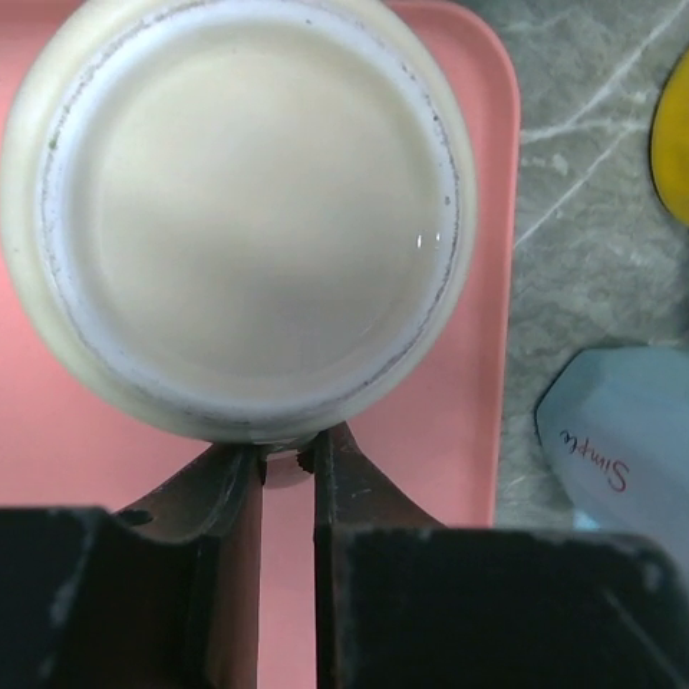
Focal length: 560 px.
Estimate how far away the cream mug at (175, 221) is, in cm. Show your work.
Actual size ~ 8.3 cm
Endpoints: (0, 221), (475, 221)
Apparent size = 475 - 0 = 475 px
Depth = focal length * actual size / apparent size = 560 * 8.3 / 475 = 9.8 cm
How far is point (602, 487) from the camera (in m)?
0.197
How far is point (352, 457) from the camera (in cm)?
10.4
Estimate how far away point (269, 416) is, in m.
0.105
